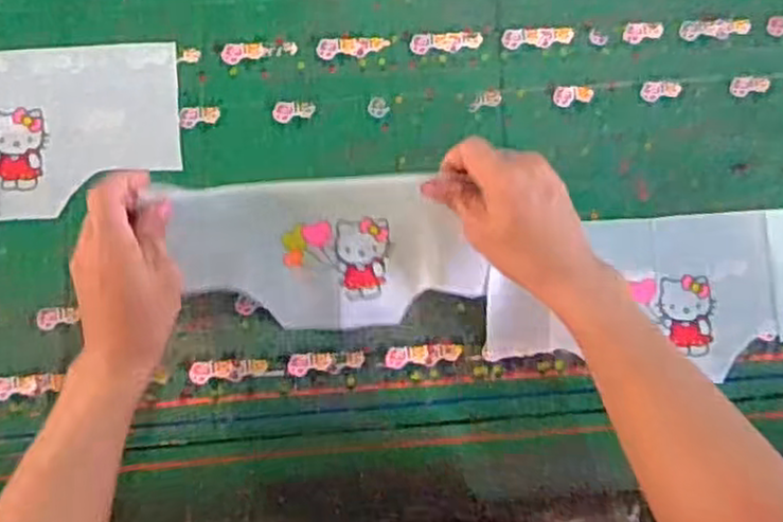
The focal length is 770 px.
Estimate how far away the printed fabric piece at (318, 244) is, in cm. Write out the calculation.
Opposite edges: (176, 265), (477, 252)
Physical size ≈ 23.1 cm
Size in the image = √((477 - 176)² + (265 - 252)²) = 301 px
Depth = focal length · physical size / size in the image = 770 · 23.1 / 301 = 59.1 cm
